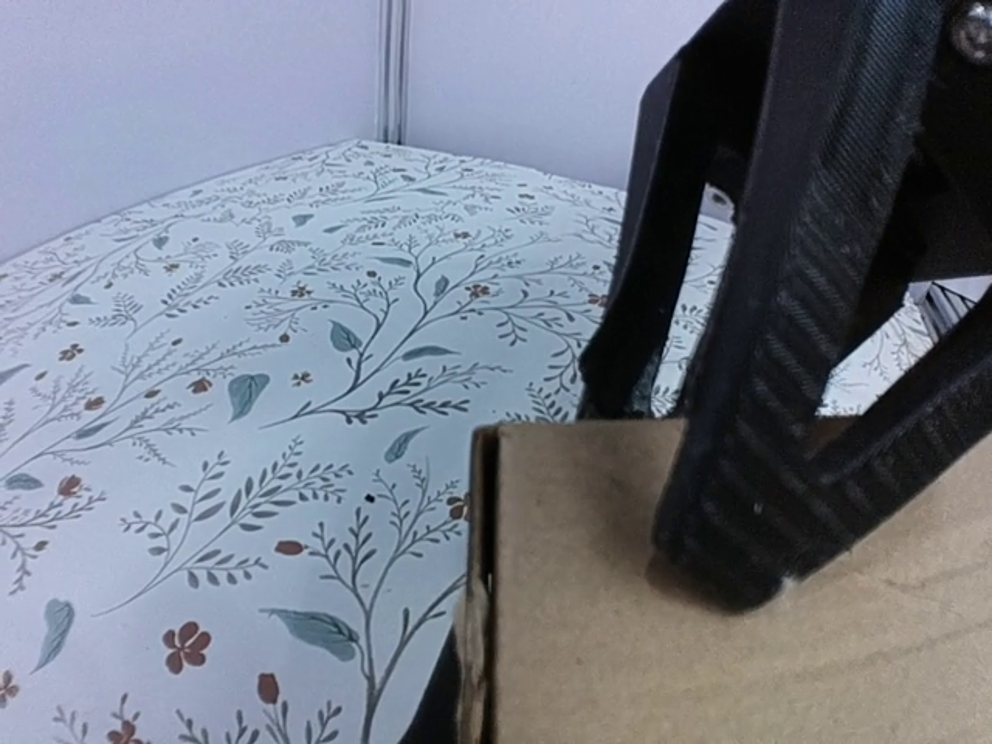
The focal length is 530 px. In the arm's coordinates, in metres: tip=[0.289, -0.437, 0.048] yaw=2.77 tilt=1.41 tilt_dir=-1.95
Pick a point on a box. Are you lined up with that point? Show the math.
Box: pixel (591, 647)
Where the gripper would land, going straight down: (493, 638)
Offset right in the picture ≈ 0.005 m
Offset up in the picture ≈ -0.026 m
Picture right, in the arm's axes = (cos(yaw), sin(yaw)) = (cos(2.77), sin(2.77)) = (-0.932, 0.363)
Picture up, in the arm's axes = (-sin(yaw), cos(yaw)) = (-0.363, -0.932)
Move = offset right × picture right + offset up × picture up = 0.005 × (-0.932, 0.363) + (-0.026) × (-0.363, -0.932) = (0.005, 0.026) m
New position = tip + move = (0.289, -0.437) + (0.005, 0.026) = (0.294, -0.411) m
Distance to move = √(0.005² + 0.026²) = 0.026 m
Lined up (within 0.02 m)? 0.026 ≥ 0.02, so no
